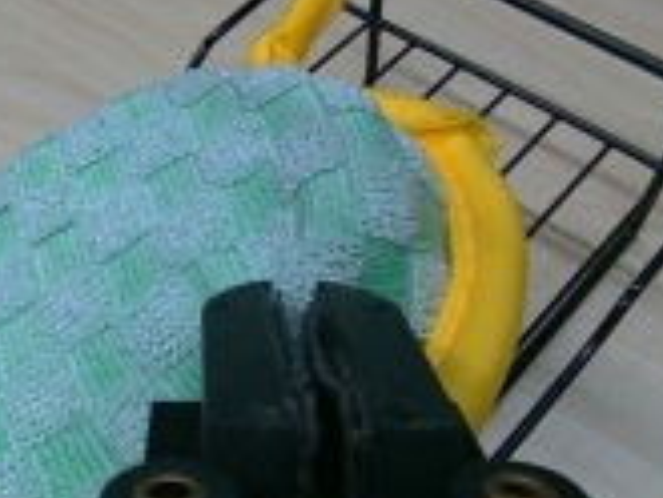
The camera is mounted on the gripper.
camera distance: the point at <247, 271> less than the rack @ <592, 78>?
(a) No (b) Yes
(b)
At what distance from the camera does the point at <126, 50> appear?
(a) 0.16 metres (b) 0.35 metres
(b)
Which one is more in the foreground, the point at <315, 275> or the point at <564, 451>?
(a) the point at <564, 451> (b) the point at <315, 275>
(b)
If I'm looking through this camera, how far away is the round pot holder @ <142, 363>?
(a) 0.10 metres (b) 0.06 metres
(a)
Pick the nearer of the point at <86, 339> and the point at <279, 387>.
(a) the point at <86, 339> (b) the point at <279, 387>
(b)
